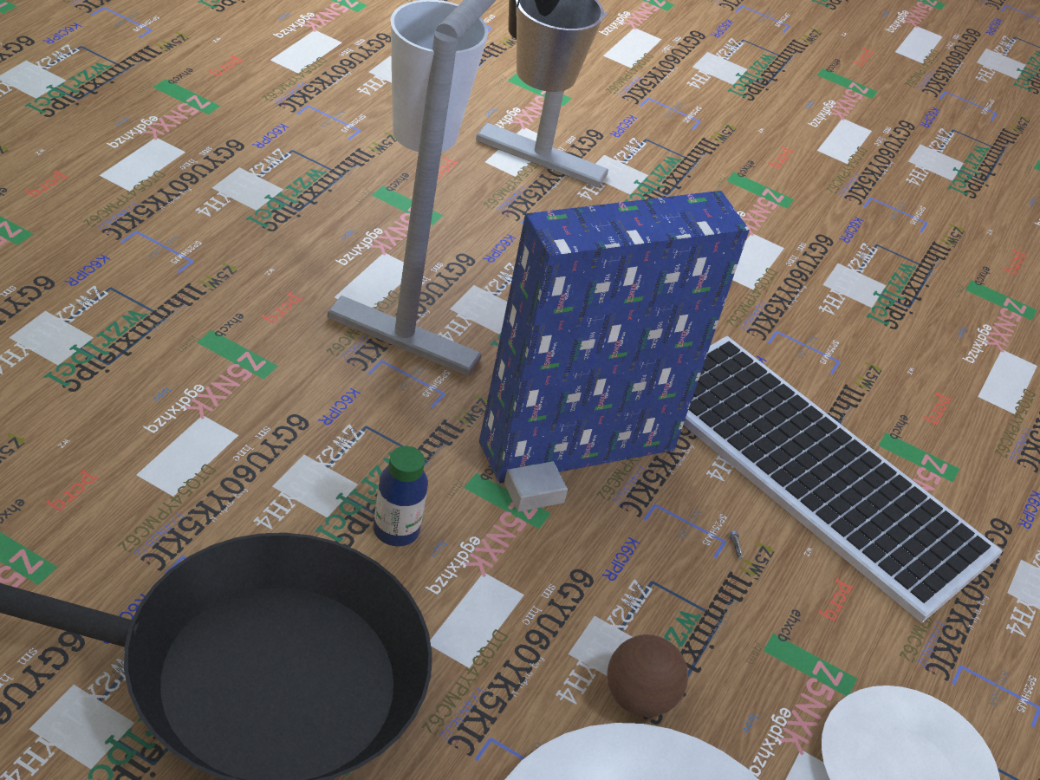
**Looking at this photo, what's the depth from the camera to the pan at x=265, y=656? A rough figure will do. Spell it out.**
one hundred twenty-one centimetres

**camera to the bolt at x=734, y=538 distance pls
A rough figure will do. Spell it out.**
one hundred thirty-eight centimetres

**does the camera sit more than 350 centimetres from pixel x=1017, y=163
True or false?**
false

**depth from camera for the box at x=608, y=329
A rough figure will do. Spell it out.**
one hundred twenty-nine centimetres

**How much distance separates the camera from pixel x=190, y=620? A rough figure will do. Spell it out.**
one hundred twenty-two centimetres

